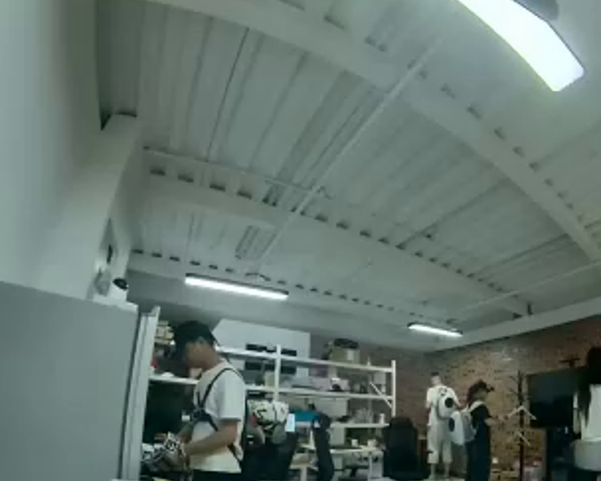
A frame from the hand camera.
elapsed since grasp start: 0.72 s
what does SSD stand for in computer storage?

Solid-state drive

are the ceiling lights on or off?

The ceiling lights are on.

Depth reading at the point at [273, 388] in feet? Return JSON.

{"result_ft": 11}

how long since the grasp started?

0.72 s

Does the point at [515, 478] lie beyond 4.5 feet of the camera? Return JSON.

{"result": true}

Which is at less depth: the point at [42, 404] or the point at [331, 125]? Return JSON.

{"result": "point at [42, 404]"}

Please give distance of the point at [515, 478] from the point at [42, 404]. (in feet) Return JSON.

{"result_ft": 16}

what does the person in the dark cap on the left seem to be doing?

They're standing with head down, apparently working on or handling something in front of them.

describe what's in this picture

A tilted view of a workshop-like room with a white ribbed ceiling, lit light fixtures, white shelving full of items, a brick wall and several people standing around.

